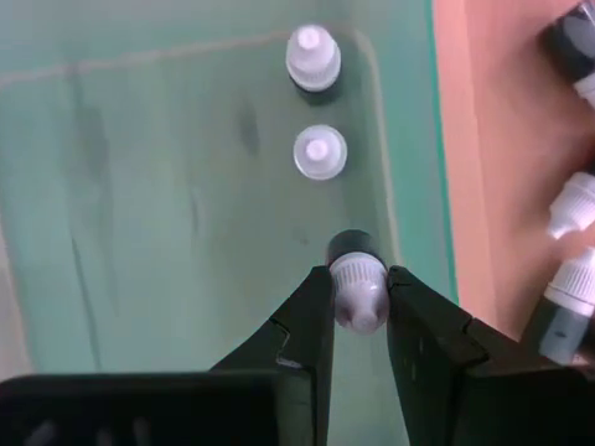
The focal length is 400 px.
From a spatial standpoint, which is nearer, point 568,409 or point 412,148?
point 568,409

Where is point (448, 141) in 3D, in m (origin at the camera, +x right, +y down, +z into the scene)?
(0.061, -0.033, 0.158)

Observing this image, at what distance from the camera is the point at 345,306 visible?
93 millimetres

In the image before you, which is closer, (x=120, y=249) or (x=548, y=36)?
(x=548, y=36)

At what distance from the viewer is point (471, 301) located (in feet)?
0.535

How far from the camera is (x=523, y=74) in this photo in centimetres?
15.2

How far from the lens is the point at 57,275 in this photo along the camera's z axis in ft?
0.604

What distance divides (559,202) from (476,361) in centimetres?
11.6

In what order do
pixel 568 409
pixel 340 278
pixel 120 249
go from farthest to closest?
pixel 120 249, pixel 340 278, pixel 568 409

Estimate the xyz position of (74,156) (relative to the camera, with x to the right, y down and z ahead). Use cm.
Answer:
(-9.4, -2.8, 17.8)

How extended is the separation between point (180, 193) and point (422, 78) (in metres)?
0.110

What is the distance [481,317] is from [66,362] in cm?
18.3

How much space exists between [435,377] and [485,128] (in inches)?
4.71

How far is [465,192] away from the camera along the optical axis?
159mm

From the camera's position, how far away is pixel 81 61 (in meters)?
0.173

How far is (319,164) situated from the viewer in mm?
126

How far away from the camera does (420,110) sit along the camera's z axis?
0.519 feet
